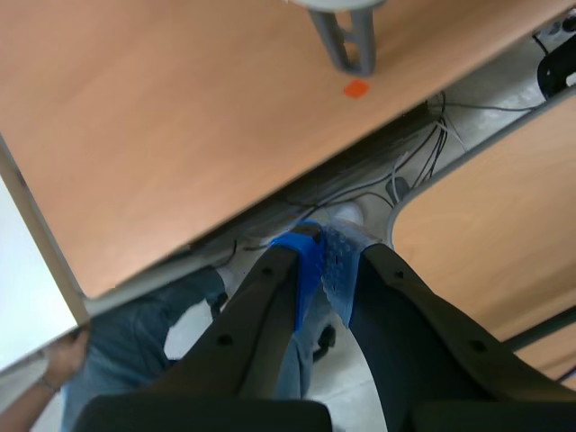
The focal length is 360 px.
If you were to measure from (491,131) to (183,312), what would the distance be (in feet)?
3.309

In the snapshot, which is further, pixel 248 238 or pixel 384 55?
pixel 248 238

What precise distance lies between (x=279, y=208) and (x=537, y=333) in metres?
0.416

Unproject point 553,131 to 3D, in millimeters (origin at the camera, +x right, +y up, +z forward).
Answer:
(256, 89, 341)

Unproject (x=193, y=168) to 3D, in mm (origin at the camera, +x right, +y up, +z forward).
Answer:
(-130, 72, 469)

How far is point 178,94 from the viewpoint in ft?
1.513

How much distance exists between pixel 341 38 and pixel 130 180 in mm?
339

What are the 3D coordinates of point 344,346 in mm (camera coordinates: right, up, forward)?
(178, -416, 1184)

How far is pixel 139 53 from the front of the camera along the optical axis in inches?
18.45

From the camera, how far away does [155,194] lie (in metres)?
0.487

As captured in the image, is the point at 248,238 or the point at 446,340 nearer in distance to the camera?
the point at 446,340

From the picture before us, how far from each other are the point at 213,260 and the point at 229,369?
999mm

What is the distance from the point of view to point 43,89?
0.514 m

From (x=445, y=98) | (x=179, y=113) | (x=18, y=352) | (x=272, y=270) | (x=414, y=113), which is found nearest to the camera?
(x=272, y=270)

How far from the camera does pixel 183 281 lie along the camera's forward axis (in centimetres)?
104.3

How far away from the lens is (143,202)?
492 mm

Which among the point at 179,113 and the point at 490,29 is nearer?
the point at 490,29

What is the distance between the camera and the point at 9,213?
54.6 centimetres

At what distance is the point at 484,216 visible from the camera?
14.42 inches

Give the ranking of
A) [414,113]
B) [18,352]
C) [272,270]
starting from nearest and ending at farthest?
[272,270]
[414,113]
[18,352]

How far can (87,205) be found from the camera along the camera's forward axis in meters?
0.516

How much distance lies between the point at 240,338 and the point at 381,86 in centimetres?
38.6

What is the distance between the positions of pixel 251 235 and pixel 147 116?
2.563 ft
